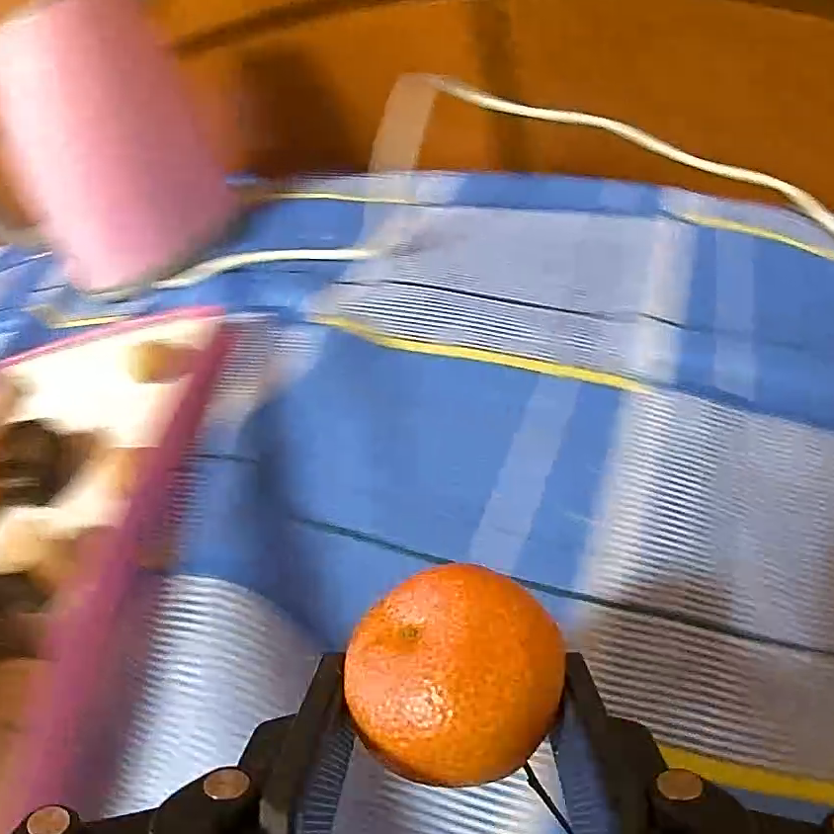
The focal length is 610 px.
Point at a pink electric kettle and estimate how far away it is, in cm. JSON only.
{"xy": [109, 148], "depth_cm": 30.2}
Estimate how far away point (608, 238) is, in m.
0.331
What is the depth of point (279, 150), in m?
0.469
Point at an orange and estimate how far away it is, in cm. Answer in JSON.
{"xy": [455, 661], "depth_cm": 9.4}
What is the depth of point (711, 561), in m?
0.199
